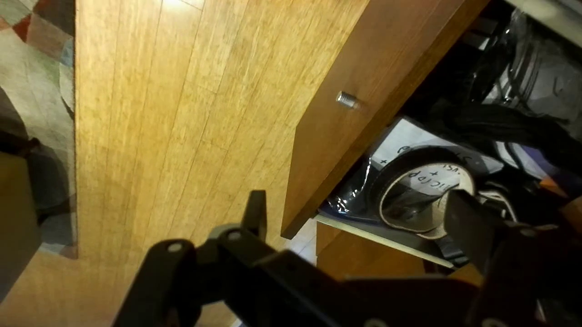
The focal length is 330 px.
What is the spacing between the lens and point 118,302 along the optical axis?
3212 mm

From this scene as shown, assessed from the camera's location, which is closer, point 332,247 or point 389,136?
point 389,136

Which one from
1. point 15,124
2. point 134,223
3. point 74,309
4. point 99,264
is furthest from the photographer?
point 74,309

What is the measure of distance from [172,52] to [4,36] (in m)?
0.673

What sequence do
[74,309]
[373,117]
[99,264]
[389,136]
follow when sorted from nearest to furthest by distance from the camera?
[373,117]
[389,136]
[99,264]
[74,309]

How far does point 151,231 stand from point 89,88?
110.5 cm

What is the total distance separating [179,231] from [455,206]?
230.1cm

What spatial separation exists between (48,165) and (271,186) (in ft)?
4.104

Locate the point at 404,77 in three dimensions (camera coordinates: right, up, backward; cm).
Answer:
(8.4, 6.7, -25.2)

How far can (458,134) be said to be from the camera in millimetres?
330

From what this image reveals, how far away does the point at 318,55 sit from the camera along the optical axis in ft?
4.294

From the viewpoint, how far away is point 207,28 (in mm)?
1274

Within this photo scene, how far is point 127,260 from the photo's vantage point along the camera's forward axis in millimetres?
2591

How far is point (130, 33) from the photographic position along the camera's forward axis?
51.47 inches

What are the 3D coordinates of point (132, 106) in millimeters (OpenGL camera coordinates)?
(-747, 278, -1548)

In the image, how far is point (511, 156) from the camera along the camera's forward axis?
1.064ft

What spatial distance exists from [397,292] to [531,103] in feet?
0.954

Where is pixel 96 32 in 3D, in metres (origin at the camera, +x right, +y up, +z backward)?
(-0.778, 0.525, -1.315)

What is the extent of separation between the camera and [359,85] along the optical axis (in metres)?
0.343

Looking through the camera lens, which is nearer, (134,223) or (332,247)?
(332,247)

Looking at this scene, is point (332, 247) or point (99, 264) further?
point (99, 264)

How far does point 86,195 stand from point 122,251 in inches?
25.46

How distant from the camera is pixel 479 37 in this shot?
0.307 m
